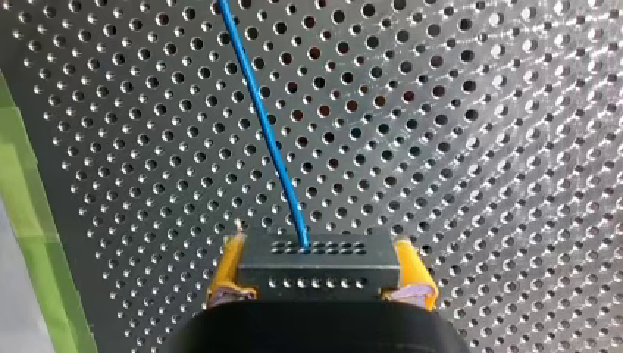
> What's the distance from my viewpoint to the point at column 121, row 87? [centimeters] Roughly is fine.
33 centimeters
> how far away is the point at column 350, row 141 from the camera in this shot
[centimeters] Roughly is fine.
32 centimeters
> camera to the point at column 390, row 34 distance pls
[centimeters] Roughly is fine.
30 centimeters
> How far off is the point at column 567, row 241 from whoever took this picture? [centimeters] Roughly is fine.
33 centimeters
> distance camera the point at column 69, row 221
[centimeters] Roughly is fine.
37 centimeters
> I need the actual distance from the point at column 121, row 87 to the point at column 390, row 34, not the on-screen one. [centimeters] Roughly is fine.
20 centimeters
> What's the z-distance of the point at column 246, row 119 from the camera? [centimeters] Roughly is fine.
33 centimeters
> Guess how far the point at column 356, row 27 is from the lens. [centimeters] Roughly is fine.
30 centimeters
